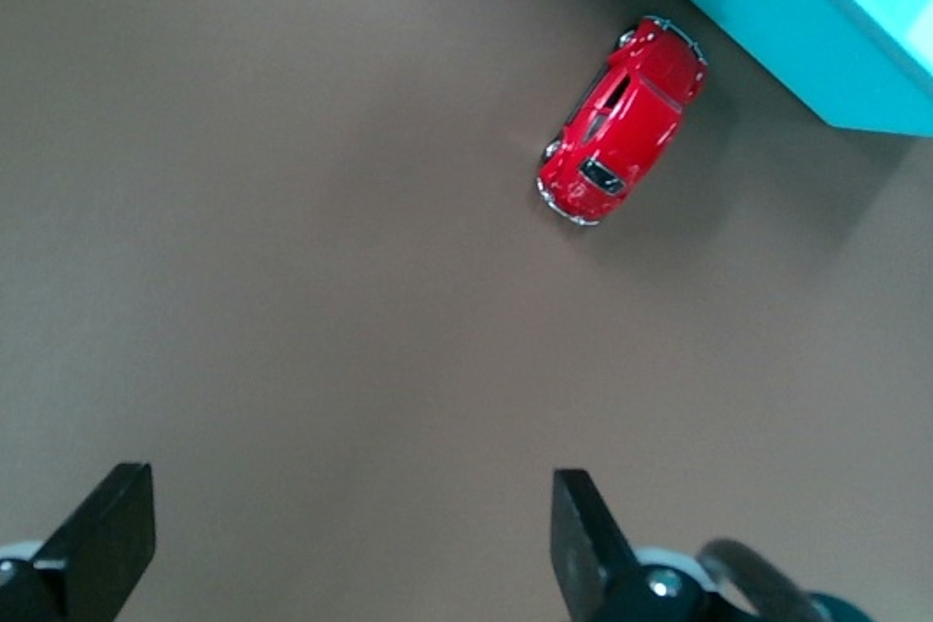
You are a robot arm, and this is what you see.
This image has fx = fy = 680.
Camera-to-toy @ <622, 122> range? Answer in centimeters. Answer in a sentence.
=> The z-distance from the camera to the toy @ <622, 122> is 33.3 centimetres.
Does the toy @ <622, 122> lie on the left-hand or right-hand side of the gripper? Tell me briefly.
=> Measured against the claw, the toy @ <622, 122> lies right.
